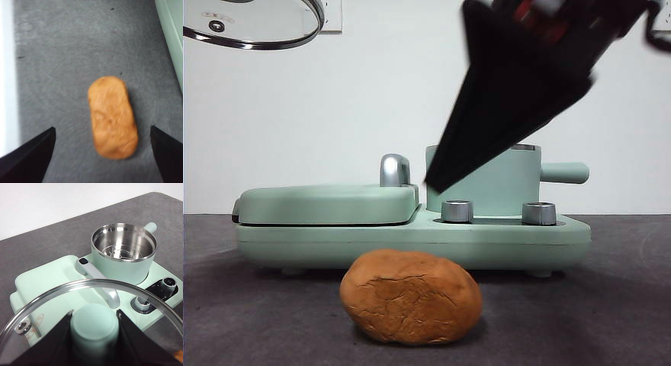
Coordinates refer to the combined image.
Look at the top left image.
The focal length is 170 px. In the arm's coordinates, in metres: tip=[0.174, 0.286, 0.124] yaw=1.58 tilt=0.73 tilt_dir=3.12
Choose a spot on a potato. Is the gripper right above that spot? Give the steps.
Potato: at (112, 116)
Spot straight below the gripper: (101, 139)
Offset right in the image: about 0.011 m
Offset up in the image: about 0.023 m
Image right, in the arm's axes = (cos(yaw), sin(yaw)) = (cos(1.58), sin(1.58)) = (-0.009, 1.000)
Image up, in the arm's axes = (-sin(yaw), cos(yaw)) = (-1.000, -0.009)
Move = offset right * image right + offset up * image up = 0.011 * (-0.009, 1.000) + 0.023 * (-1.000, -0.009) = (-0.023, 0.011) m
New position = tip + move = (0.174, 0.286) + (-0.023, 0.011) = (0.151, 0.297) m
Distance to move = sqrt((-0.023)^2 + 0.011^2) = 0.025 m
Lined up (within 0.02 m)? 0.025 >= 0.02, so no
